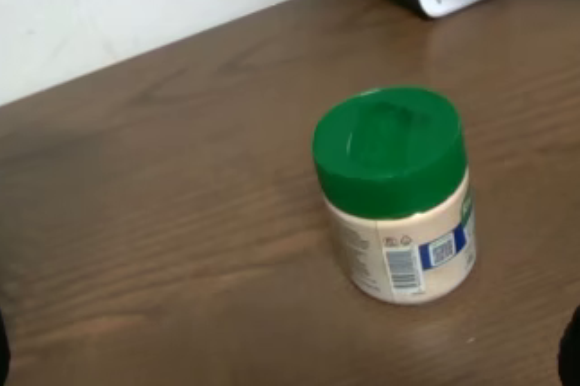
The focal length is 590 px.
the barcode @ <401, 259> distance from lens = 25.7 centimetres
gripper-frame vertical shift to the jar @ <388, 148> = 4.4 centimetres down
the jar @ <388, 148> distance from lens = 24.7 centimetres
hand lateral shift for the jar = 4.7 centimetres right
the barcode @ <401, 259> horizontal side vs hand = right
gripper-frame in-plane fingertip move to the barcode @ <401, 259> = 5.4 centimetres right; 9.3 centimetres down
